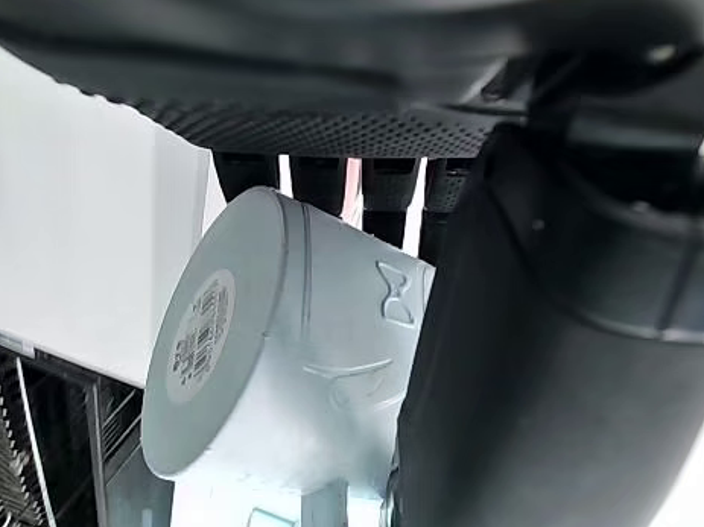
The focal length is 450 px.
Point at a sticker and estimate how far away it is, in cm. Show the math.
Position in the image: (204, 327)
Edge pixels: (178, 403), (222, 271)
Size in the image = √((222 - 178)² + (403 - 271)²) = 139 px
Physical size ≈ 3.0 cm
Depth = focal length · physical size / size in the image = 450 · 3.0 / 139 = 9.7 cm
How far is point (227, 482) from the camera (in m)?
0.086
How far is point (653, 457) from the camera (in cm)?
4.7
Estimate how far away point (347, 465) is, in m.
0.089
